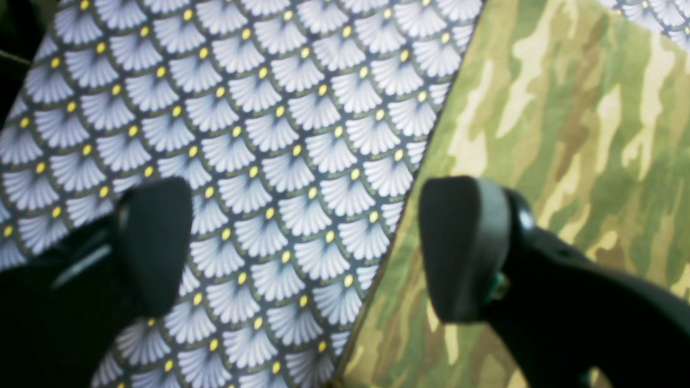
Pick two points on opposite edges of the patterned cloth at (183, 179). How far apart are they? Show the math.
Actual size ≈ 24.6 cm
Opposite edges: (11, 110), (384, 259)
Apparent size = √((384 − 11)² + (259 − 110)²) = 402 px
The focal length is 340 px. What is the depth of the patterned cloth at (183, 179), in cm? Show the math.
Depth = focal length × actual size / apparent size = 340 × 24.6 / 402 = 20.8 cm
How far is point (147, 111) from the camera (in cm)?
20.8
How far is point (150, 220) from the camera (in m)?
0.08
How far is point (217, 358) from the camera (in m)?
0.19
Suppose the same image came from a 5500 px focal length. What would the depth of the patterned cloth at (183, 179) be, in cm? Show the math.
Depth = focal length × actual size / apparent size = 5500 × 24.6 / 402 = 336.6 cm
